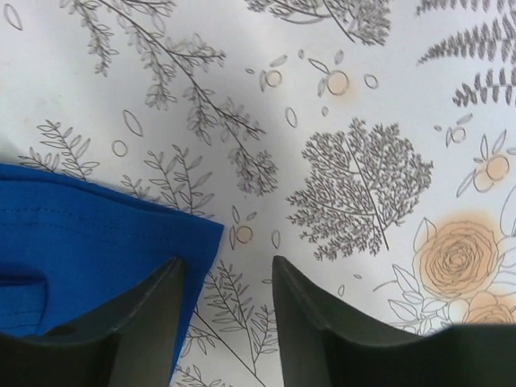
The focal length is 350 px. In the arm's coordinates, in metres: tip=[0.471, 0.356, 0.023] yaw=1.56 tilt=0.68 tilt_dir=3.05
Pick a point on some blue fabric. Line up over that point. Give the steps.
Blue fabric: pixel (41, 245)
Where the gripper would land: (225, 260)
Error right in the image ≈ -0.077 m
Error up in the image ≈ 0.008 m
Image right, in the arm's axes = (cos(yaw), sin(yaw)) = (cos(1.56), sin(1.56)) = (0.011, 1.000)
Image up, in the arm's axes = (-sin(yaw), cos(yaw)) = (-1.000, 0.011)
Move = error right · image right + error up · image up = -0.077 · (0.011, 1.000) + 0.008 · (-1.000, 0.011) = (-0.009, -0.077) m
Target = tip + move = (0.471, 0.356) + (-0.009, -0.077) = (0.462, 0.279) m
Distance to move = √((-0.009)² + (-0.077)²) = 0.078 m
Lined up before moving (within 0.02 m)? 0.078 ≥ 0.02, so no
